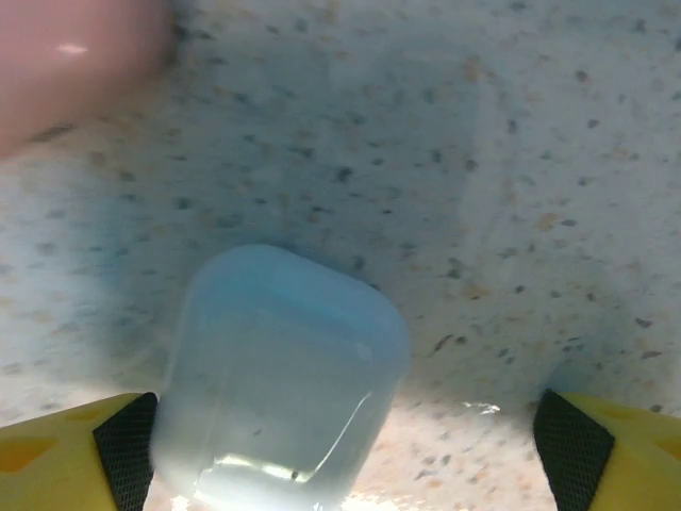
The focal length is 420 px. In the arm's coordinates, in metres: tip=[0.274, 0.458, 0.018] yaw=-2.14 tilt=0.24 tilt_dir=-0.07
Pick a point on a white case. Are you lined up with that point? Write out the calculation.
White case: at (279, 378)
Going straight down, the gripper lands at: (348, 414)
Gap right in the picture ≈ -0.012 m
Gap up in the picture ≈ 0.015 m
Picture right, in the arm's axes = (cos(yaw), sin(yaw)) = (cos(-2.14), sin(-2.14)) = (-0.539, -0.842)
Picture up, in the arm's axes = (-sin(yaw), cos(yaw)) = (0.842, -0.539)
Move = gap right × picture right + gap up × picture up = -0.012 × (-0.539, -0.842) + 0.015 × (0.842, -0.539) = (0.019, 0.002) m
Target = tip + move = (0.274, 0.458) + (0.019, 0.002) = (0.293, 0.460) m
Length of the move = √(0.019² + 0.002²) = 0.019 m
Lined up (within 0.02 m)? 0.019 < 0.02, so yes
